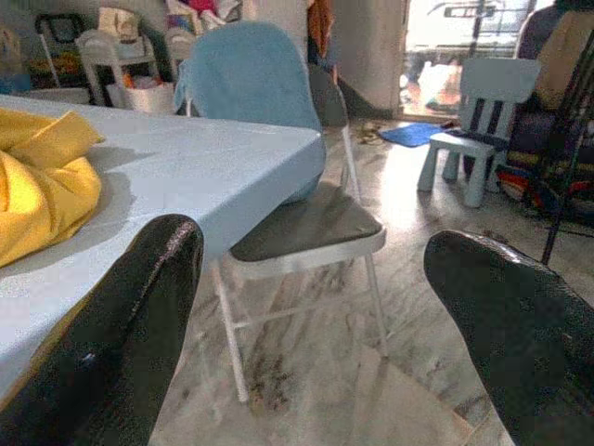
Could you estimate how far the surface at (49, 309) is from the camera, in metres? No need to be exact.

0.19 metres.

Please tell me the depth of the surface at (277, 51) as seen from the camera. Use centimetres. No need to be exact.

89 centimetres.

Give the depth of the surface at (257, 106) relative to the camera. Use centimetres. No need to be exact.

87 centimetres.

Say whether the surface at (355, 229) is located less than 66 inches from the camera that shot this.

Yes.

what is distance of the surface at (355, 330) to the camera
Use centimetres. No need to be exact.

108 centimetres.

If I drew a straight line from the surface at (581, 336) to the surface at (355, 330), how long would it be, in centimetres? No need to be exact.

107 centimetres.

